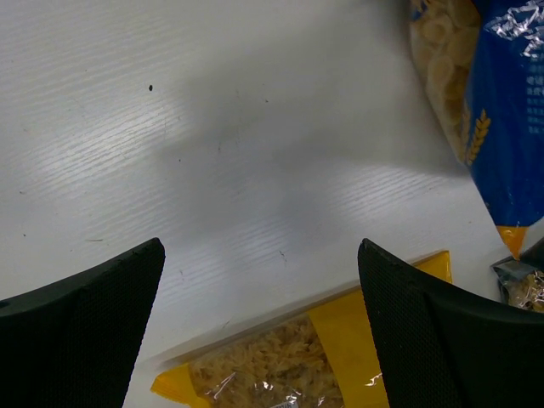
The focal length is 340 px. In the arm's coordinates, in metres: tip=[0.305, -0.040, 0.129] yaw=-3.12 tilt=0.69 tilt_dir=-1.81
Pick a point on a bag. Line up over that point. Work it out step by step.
Bag: at (478, 51)
Spot straight below the gripper: (233, 196)
Offset right in the image ≈ 0.126 m
Offset up in the image ≈ 0.093 m
Image right, in the arm's axes = (cos(yaw), sin(yaw)) = (cos(-3.12), sin(-3.12)) = (-1.000, -0.022)
Image up, in the arm's axes = (-sin(yaw), cos(yaw)) = (0.022, -1.000)
Move = offset right × image right + offset up × image up = 0.126 × (-1.000, -0.022) + 0.093 × (0.022, -1.000) = (-0.124, -0.096) m
Goal = tip + move = (0.305, -0.040) + (-0.124, -0.096) = (0.181, -0.136) m
Distance to move = √((-0.124)² + (-0.096)²) = 0.157 m
Lined up to begin with (within 0.02 m)? 0.157 ≥ 0.02, so no
